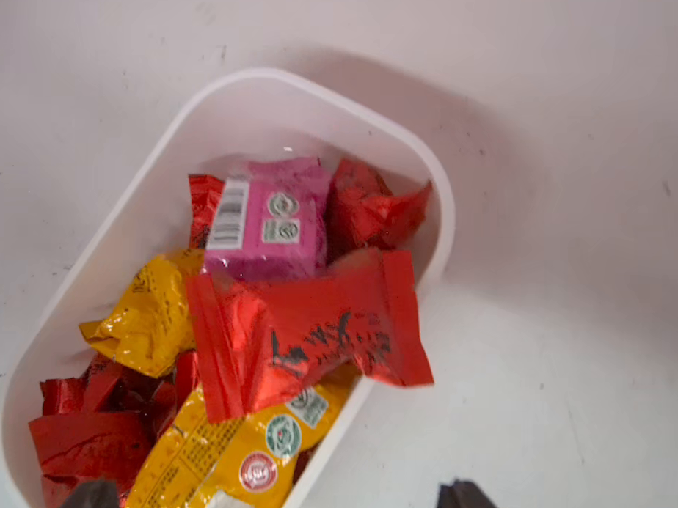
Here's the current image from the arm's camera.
Say whether point 463,90 is located less than 0.2 m from the camera that shot this. Return JSON.
Answer: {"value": false}
Can you tell how far point 239,81 is from the camera? I need it in m. Return JSON.
Answer: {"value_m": 0.277}
Depth of point 1,450 from the viewer? I need it in m. Return JSON.
Answer: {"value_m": 0.239}
Point 360,446 is how far from the camera? I need it in m. Return JSON.
Answer: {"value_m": 0.269}
Work out how far point 149,293 is from the camera's viewpoint. I need it in m. Return JSON.
Answer: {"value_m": 0.261}
Looking at this photo, what's the depth of point 262,137? I need it in m. Return JSON.
Answer: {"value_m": 0.308}
Between point 360,446 and point 463,90, how far is it? I need it in m. Return JSON.
Answer: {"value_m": 0.207}
